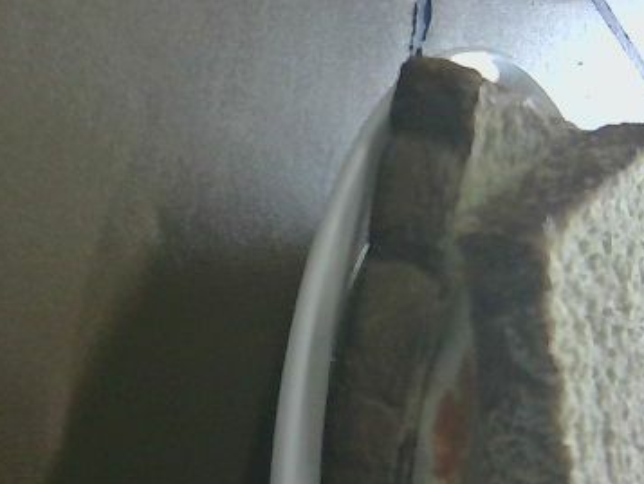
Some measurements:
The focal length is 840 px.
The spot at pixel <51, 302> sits 13.9 cm from the camera.
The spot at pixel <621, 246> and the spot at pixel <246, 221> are 7.6 cm apart.
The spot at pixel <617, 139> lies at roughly 18.9 cm from the camera.
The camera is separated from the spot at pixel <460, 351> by 14.1 cm.
